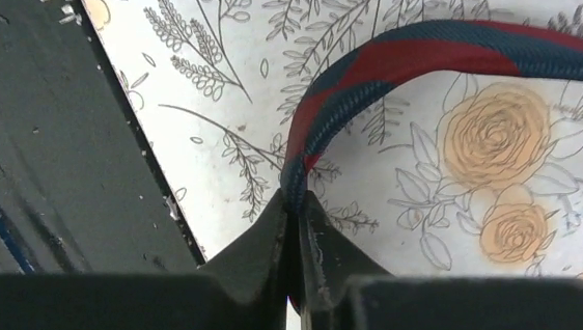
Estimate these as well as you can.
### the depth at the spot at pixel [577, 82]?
approx. 14.8 cm

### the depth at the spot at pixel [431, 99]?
approx. 14.8 cm

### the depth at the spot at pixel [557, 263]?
approx. 17.7 cm

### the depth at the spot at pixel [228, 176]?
approx. 15.7 cm

